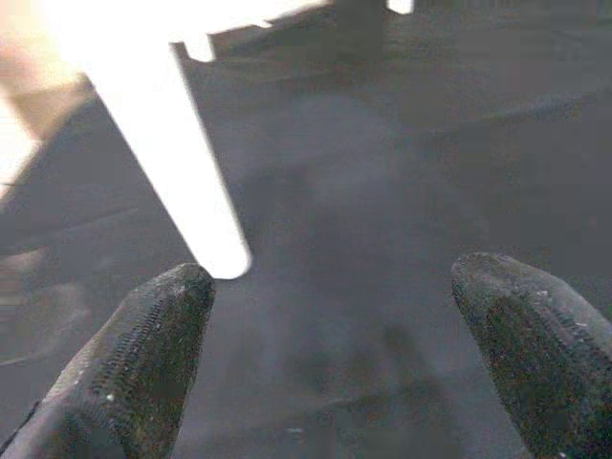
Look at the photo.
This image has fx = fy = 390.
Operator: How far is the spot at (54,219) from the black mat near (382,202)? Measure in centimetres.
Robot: 26.6 centimetres
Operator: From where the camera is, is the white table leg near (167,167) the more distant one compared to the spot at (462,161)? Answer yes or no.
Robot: No
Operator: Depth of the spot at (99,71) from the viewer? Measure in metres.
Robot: 0.146 metres
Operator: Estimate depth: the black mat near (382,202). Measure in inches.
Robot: 10.6 inches
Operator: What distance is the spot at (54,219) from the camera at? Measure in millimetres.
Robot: 319 millimetres
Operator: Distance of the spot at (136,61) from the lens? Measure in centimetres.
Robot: 14.7 centimetres
